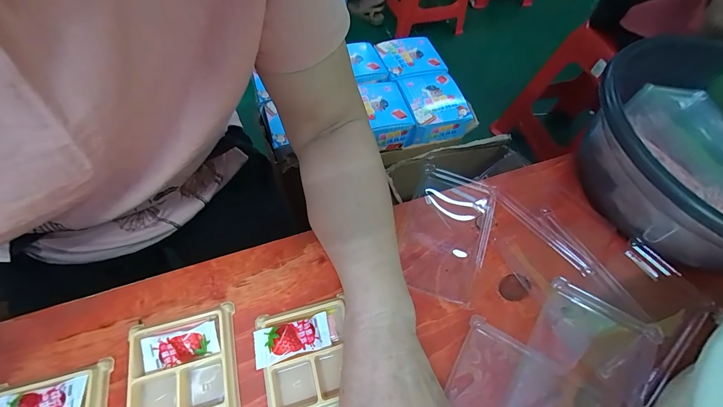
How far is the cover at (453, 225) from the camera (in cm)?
31.8
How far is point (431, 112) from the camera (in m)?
0.779
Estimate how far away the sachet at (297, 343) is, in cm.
25.8
